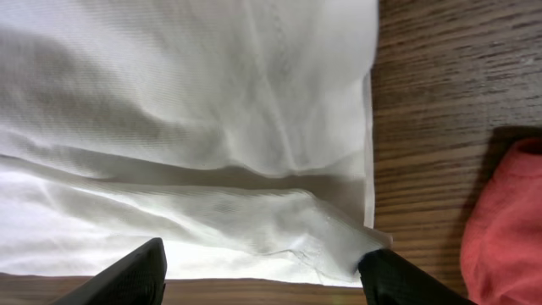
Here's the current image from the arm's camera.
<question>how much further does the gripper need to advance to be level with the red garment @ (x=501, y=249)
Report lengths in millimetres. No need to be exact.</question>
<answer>13 millimetres</answer>
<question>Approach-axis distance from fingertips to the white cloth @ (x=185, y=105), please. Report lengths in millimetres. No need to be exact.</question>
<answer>18 millimetres</answer>
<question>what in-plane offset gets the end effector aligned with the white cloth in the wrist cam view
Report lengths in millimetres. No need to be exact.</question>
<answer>left 28 millimetres, up 47 millimetres</answer>
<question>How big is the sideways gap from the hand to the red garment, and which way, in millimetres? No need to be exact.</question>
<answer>right 95 millimetres</answer>
